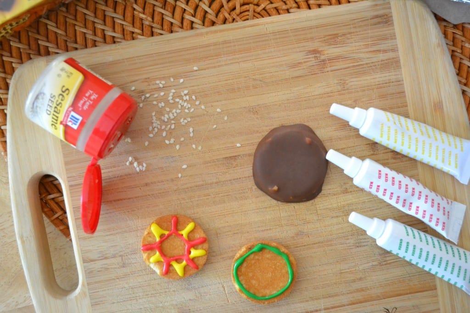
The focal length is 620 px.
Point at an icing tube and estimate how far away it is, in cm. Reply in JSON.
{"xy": [404, 193], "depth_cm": 35.8}
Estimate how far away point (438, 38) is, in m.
0.372
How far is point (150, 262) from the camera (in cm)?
36.8
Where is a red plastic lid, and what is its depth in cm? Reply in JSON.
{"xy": [92, 197], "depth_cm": 36.3}
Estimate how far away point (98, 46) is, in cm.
37.5
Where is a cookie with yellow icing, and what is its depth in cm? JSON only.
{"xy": [175, 247], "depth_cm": 37.1}
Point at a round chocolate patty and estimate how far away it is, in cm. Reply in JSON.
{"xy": [290, 163], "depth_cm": 36.8}
